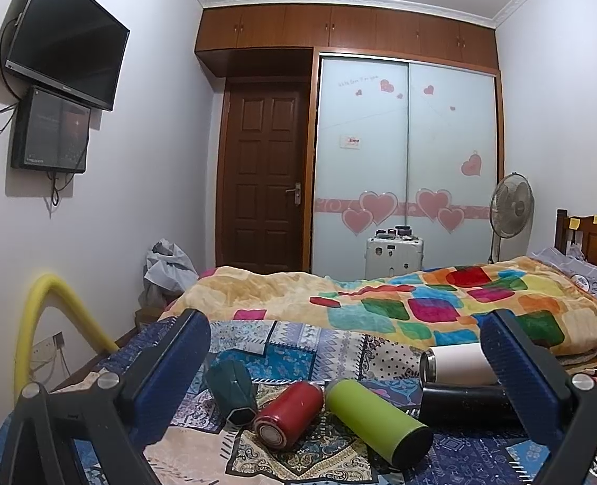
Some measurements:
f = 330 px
Q1. How far away from the viewer does the surface at (426, 115) sit? No need to be exact. Say it as you would aloud.
A1. Two hundred seventeen centimetres

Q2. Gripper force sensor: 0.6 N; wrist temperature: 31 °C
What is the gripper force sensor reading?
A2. 0.6 N

Q3. The surface at (460, 240) and the black cup at (467, 402): distance? No need to be exact. Say it as you would aloud.
A3. Two hundred fifteen centimetres

Q4. What's the depth of the white cup at (459, 364) in this frame? No need to be exact. Say it as you would aloud.
A4. Forty-five centimetres

Q5. Determine the distance from the white cup at (459, 364) to the surface at (561, 15). No need to be exact. Say it as you would aloud.
A5. Two hundred eleven centimetres

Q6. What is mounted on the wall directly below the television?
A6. A dark, flat box with cables.

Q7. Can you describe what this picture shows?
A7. A bedroom seen from a robot's viewpoint, with several bottle-like containers lying on a patterned cloth between two dark gripper parts, and a bed, a wardrobe and a fan behind them.

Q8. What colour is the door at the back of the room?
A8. The door is dark brown.

